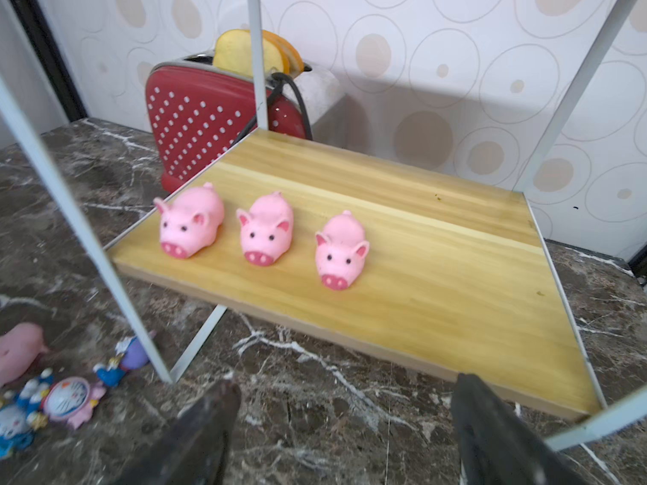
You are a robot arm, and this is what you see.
> Is it false that the pink pig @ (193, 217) sits right of the photo's centre? Format: JSON
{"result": "yes"}
> If the right half of the photo were blacked out, could you still see the pink pig? Format: JSON
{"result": "yes"}
